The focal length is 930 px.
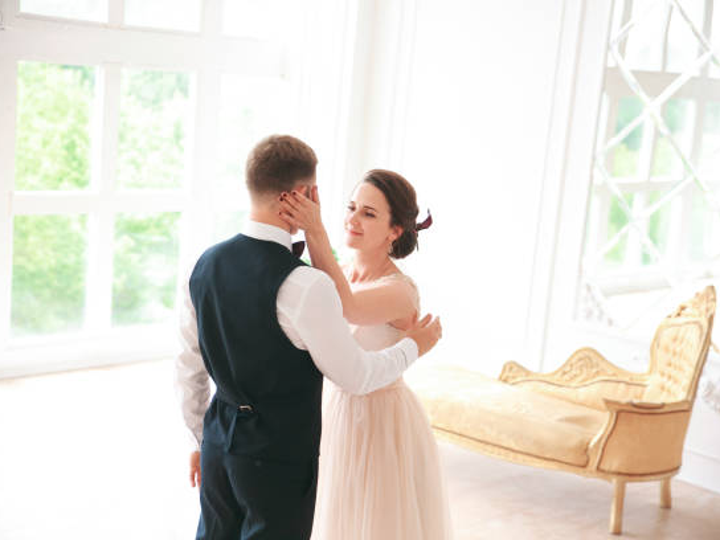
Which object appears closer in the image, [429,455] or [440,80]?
[429,455]

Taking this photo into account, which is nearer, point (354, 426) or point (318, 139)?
point (354, 426)

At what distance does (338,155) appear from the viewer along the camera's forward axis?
5777 mm

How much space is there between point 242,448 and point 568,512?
228 centimetres

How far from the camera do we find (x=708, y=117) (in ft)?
14.1

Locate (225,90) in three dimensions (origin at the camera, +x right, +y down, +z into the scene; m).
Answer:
(-0.84, -1.12, 5.77)

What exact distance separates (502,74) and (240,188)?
6.20 feet

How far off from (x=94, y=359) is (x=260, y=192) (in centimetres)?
369

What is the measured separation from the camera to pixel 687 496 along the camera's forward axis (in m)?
4.24

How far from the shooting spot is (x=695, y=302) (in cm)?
399

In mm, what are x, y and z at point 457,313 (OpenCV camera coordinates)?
(565, 250, 5385)

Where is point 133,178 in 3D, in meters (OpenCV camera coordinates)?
(-1.34, -0.54, 5.47)

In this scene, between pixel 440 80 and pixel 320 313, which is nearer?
pixel 320 313

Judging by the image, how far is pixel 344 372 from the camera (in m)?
2.04

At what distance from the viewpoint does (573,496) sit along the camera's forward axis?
13.6 ft

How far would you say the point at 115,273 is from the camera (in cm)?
553

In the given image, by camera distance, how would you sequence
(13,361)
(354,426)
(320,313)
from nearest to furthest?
1. (320,313)
2. (354,426)
3. (13,361)

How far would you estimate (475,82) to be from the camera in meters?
5.23

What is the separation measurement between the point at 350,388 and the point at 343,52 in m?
3.94

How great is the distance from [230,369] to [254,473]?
241mm

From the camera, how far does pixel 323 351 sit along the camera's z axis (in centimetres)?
201

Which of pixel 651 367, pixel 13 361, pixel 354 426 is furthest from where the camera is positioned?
pixel 13 361

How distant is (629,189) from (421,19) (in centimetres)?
168
